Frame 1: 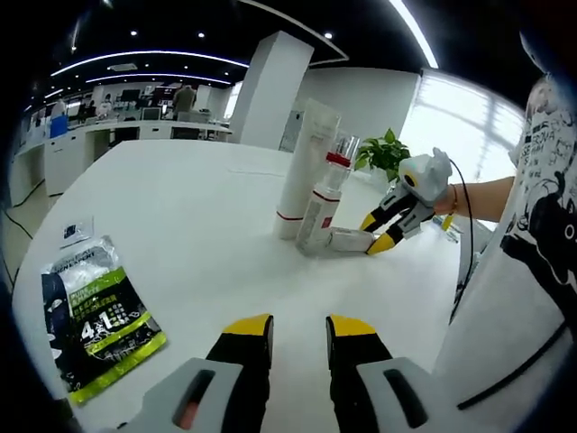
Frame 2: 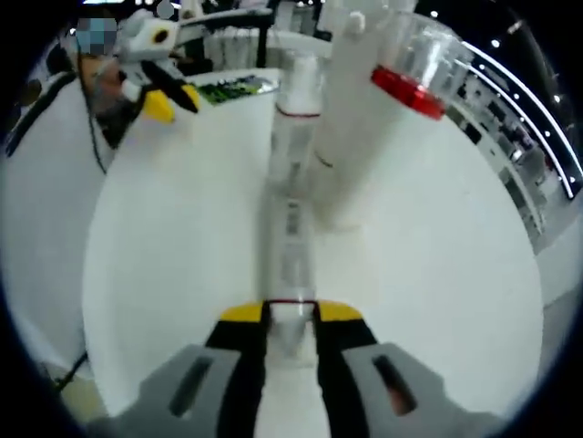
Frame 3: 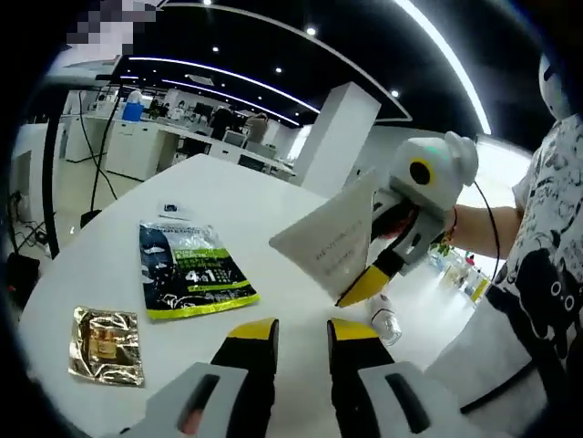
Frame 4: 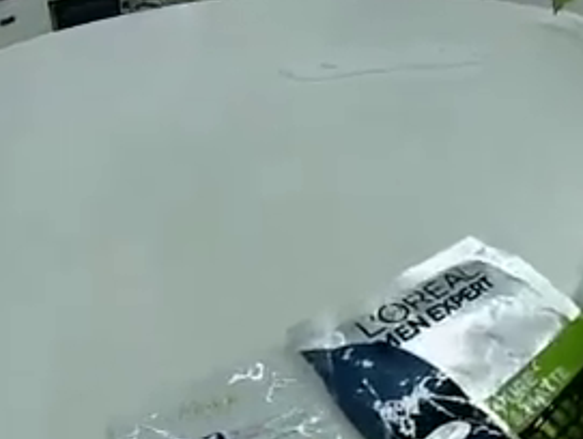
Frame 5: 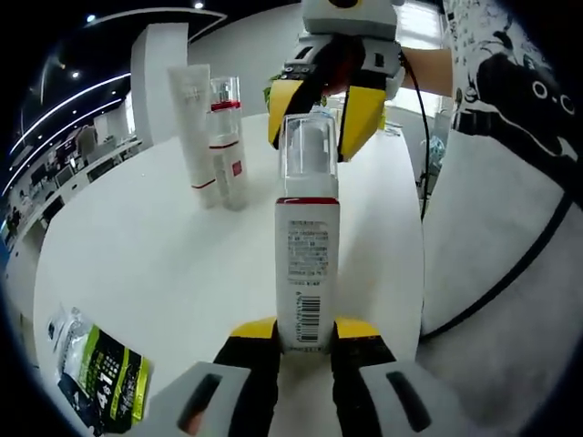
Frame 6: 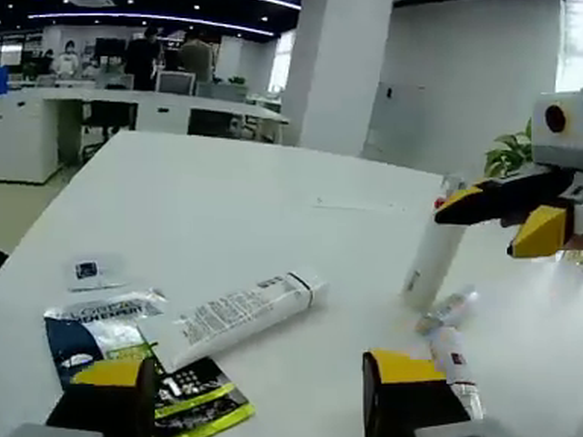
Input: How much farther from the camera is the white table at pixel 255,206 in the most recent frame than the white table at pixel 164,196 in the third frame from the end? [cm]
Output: 31.2 cm
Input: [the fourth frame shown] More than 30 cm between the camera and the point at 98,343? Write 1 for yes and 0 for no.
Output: 0
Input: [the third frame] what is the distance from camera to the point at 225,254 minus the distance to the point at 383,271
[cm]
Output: ~8.3 cm
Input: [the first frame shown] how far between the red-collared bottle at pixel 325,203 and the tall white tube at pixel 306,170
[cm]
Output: ~4.8 cm
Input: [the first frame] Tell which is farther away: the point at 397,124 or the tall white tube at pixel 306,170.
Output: The point at 397,124
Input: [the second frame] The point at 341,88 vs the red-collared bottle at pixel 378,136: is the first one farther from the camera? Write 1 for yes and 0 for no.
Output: 1
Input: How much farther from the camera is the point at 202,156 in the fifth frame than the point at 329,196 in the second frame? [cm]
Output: 4.5 cm
